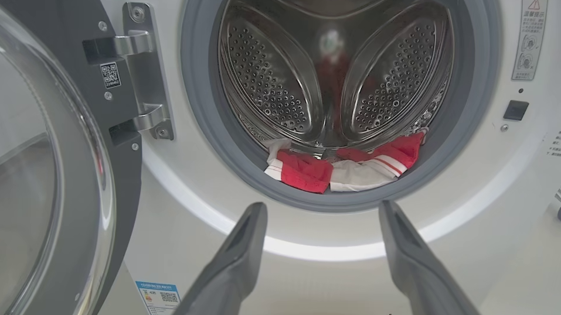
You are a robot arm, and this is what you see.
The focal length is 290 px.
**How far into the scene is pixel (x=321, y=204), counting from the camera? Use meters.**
Roughly 0.354 meters from the viewpoint.

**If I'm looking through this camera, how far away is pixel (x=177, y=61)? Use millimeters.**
292 millimeters, roughly.

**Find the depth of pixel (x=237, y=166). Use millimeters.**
338 millimeters from the camera.

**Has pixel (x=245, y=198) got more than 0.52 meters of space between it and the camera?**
nope

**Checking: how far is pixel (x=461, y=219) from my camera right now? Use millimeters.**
319 millimeters.

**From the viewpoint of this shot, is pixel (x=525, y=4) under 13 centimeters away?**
nope

